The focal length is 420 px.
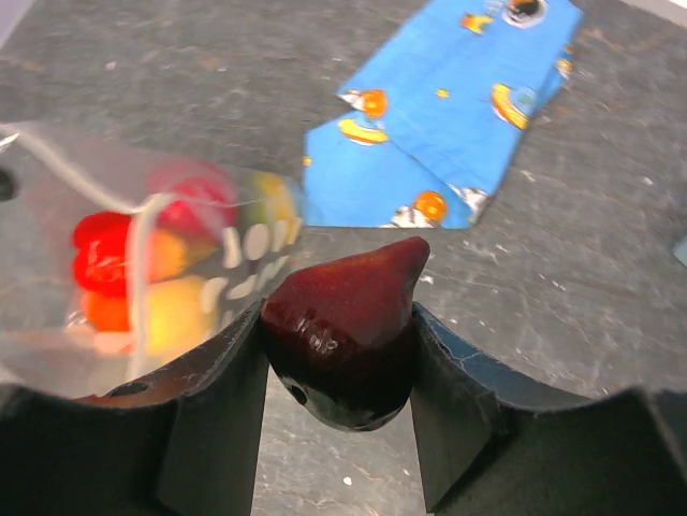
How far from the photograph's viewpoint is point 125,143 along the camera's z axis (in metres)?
0.480

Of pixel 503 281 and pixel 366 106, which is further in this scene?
pixel 366 106

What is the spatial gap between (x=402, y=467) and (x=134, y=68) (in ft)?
1.734

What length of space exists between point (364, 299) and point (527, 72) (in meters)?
0.390

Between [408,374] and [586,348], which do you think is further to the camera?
[586,348]

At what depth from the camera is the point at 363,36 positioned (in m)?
0.459

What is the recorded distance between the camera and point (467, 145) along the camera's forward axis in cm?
41.1

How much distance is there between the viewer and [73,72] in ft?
1.665

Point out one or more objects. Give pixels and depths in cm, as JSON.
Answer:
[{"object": "dark purple fruit", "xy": [344, 371], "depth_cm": 11.1}]

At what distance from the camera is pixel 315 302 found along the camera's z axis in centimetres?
11.9

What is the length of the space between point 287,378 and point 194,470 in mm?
55

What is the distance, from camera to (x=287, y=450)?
0.399 m

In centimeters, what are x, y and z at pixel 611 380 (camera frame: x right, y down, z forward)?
(23.9, 10.8, 37.1)

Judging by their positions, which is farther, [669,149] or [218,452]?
[669,149]

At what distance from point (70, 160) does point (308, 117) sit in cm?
28.8

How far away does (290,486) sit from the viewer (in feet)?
1.291

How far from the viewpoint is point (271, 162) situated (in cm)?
45.0

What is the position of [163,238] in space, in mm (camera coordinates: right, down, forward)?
(-130, -15, 303)
